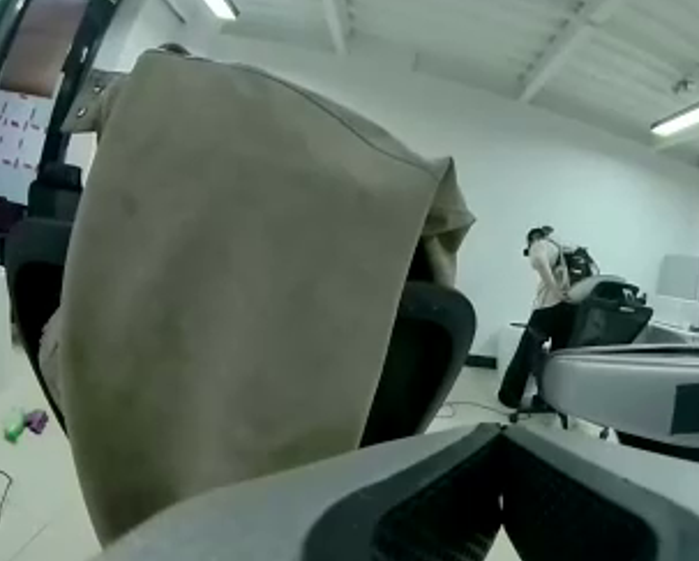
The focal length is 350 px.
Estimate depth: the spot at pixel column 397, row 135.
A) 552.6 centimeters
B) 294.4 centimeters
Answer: B
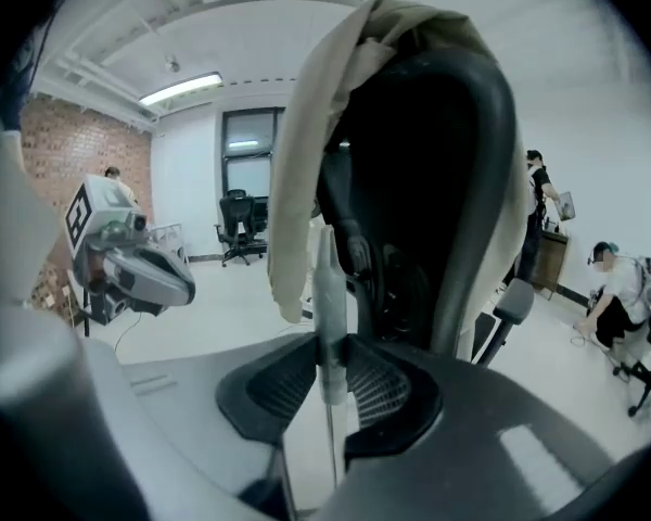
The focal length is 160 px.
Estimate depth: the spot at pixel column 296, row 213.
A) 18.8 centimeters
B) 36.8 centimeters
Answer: A
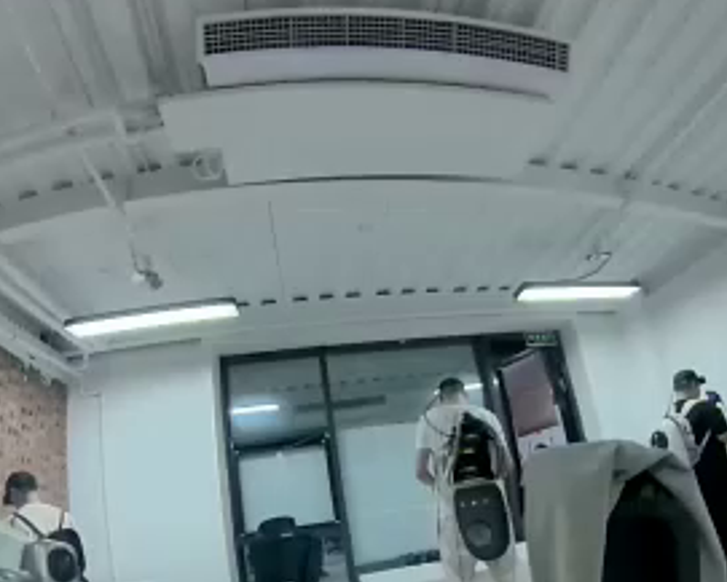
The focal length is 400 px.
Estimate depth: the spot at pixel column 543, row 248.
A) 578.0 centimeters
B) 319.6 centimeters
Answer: B
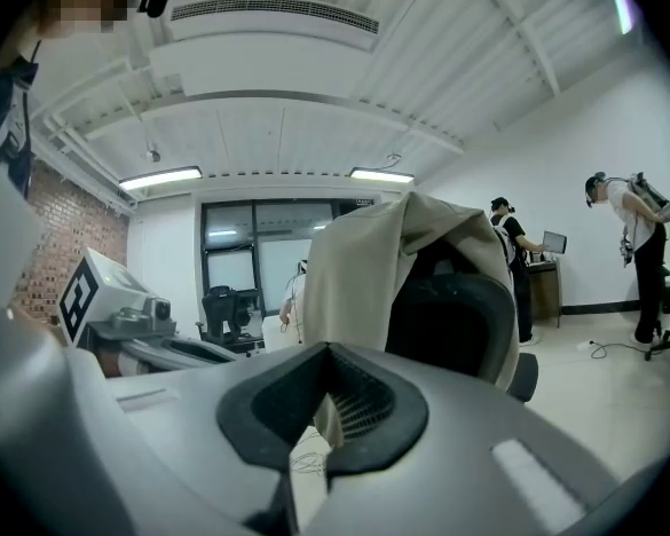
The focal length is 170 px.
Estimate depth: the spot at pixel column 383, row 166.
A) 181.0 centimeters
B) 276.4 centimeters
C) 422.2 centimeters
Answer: B
